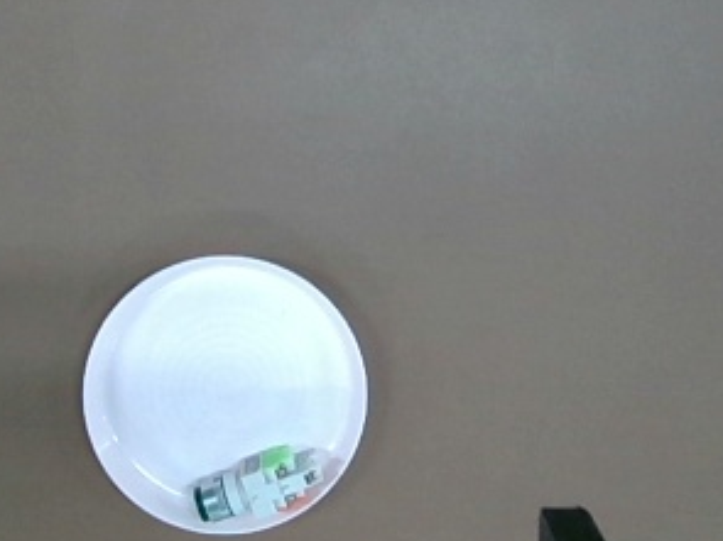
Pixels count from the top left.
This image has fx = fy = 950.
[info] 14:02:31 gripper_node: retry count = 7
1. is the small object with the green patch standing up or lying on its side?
it's lying on its side.
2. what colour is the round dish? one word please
white
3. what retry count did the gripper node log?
7 retries
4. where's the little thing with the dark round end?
on the plate
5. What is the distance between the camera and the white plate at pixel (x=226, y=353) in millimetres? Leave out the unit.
632
